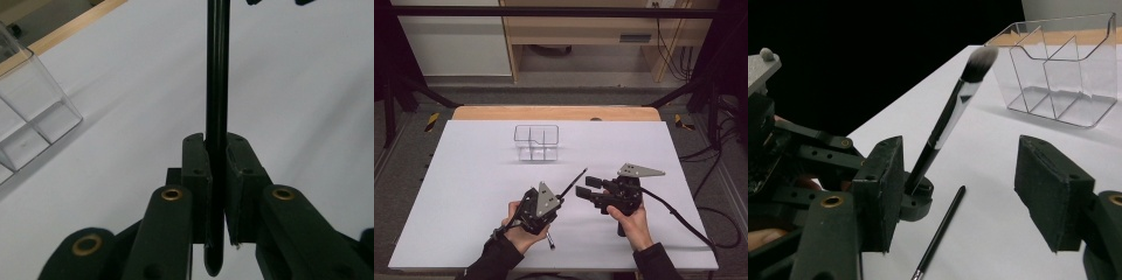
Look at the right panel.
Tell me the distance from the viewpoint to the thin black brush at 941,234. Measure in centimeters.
approx. 25.5 cm

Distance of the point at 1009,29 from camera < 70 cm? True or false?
true

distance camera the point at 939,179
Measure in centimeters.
approx. 32.1 cm

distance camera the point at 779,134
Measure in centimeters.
approx. 16.3 cm

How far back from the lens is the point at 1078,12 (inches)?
approx. 53.9 in

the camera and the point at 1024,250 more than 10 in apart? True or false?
false

